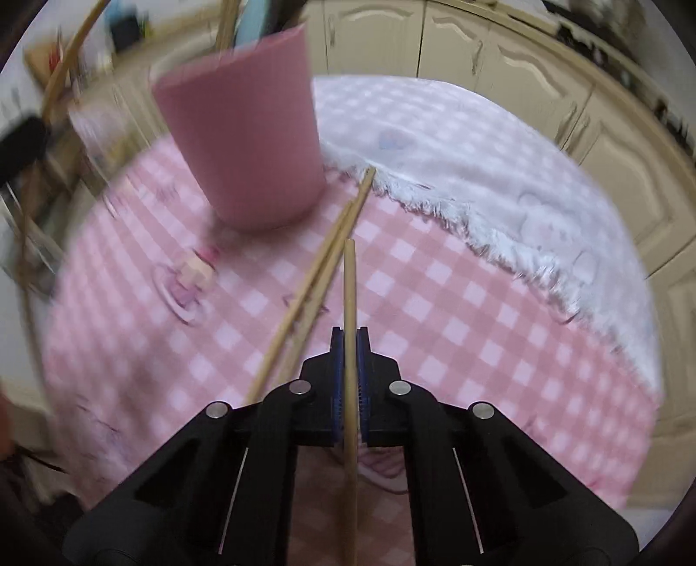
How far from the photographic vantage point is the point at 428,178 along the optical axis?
172mm

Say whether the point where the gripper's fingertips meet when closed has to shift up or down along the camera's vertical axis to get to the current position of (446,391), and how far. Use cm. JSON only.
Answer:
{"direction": "down", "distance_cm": 2.4}

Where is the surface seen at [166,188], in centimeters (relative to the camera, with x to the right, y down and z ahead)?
(-15.9, -6.9, 18.5)

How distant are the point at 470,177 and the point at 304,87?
0.13 m

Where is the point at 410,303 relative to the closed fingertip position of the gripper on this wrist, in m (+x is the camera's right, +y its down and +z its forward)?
(0.030, -0.018, 0.008)

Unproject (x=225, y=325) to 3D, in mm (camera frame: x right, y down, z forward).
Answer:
(-68, 32, 133)

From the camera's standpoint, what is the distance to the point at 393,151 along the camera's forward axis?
186mm

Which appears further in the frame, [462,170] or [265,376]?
[462,170]

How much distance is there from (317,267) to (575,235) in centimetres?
19.1

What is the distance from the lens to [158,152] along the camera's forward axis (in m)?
0.21

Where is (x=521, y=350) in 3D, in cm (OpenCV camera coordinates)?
(9.4, 4.6, 12.2)

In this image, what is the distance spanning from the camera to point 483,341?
0.13 m

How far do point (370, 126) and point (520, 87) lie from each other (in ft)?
2.34

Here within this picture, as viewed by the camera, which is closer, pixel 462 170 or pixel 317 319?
pixel 317 319

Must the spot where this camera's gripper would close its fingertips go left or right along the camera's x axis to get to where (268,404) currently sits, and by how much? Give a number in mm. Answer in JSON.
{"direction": "left", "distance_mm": 25}

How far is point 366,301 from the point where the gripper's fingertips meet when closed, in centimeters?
2.2

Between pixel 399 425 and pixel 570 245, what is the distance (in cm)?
17.6

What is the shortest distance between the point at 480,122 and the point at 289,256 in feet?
0.71

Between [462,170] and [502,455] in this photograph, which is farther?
[462,170]

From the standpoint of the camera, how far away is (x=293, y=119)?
10.9cm

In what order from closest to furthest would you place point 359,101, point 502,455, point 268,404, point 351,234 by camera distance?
point 502,455
point 268,404
point 351,234
point 359,101

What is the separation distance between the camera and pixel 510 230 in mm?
152

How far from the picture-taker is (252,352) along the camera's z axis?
0.13 m

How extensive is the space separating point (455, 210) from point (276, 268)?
0.365ft

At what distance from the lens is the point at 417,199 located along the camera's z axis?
16.0 cm

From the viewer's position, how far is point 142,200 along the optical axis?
0.18m

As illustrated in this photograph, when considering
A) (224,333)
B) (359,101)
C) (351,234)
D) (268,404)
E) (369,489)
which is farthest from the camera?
(359,101)
